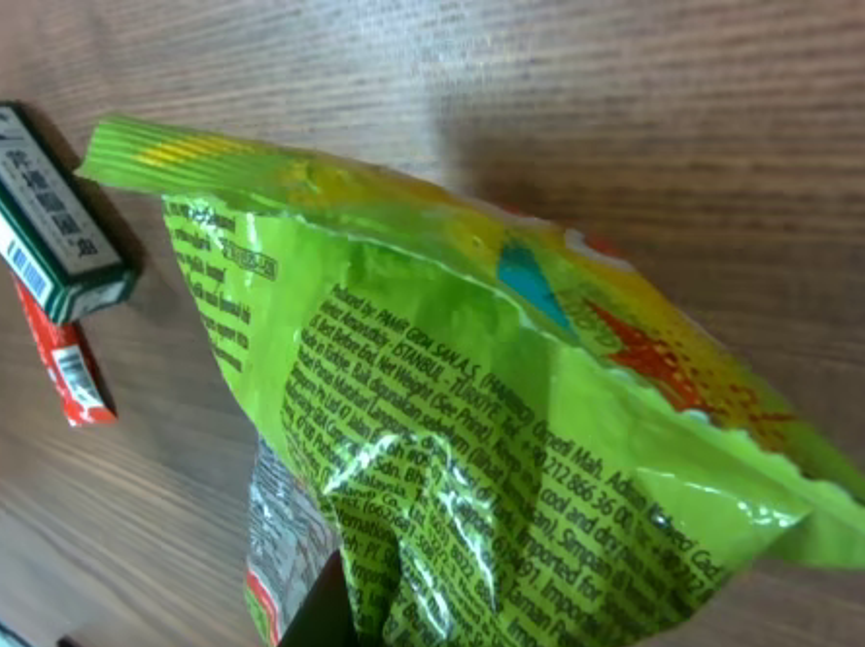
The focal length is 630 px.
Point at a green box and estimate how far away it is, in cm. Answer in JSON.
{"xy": [6, 175], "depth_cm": 24.0}
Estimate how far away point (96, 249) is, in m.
0.24
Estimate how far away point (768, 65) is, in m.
0.11
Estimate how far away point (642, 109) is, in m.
0.13
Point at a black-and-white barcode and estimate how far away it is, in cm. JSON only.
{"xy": [70, 362], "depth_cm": 30.2}
